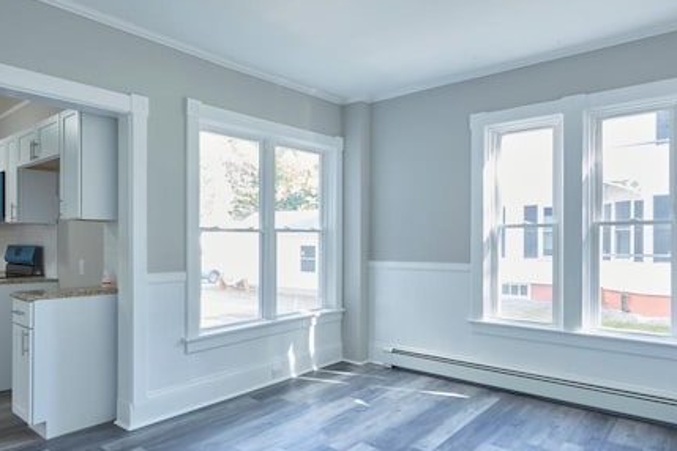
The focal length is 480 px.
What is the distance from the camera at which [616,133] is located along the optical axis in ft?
13.0

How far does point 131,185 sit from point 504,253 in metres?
3.17

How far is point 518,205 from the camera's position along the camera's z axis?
14.3 ft

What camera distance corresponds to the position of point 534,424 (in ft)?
11.5

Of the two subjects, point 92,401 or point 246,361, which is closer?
point 92,401

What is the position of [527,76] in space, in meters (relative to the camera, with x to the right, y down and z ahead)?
(1.53, -1.23, 4.28)

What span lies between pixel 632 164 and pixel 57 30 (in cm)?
409

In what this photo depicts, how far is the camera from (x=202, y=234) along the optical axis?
3748mm

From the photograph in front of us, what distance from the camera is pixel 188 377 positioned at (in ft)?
11.4

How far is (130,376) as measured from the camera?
3099 millimetres

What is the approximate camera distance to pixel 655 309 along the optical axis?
12.4 feet

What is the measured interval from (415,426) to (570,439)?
3.17ft

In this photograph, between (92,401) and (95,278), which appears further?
(95,278)

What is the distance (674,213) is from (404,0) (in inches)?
94.9

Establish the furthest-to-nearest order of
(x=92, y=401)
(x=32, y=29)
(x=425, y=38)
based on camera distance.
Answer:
(x=425, y=38), (x=92, y=401), (x=32, y=29)

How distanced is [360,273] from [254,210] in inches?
54.4

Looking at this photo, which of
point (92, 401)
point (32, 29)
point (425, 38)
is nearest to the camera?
point (32, 29)

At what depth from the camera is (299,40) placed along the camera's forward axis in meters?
3.57

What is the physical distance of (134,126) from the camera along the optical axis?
3.15 meters

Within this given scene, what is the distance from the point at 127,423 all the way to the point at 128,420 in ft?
0.10

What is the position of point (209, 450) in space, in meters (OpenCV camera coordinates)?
(-0.81, 1.39, 2.81)

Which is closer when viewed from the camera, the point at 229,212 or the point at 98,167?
the point at 98,167

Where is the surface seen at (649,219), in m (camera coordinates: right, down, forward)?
(2.21, -0.03, 3.79)
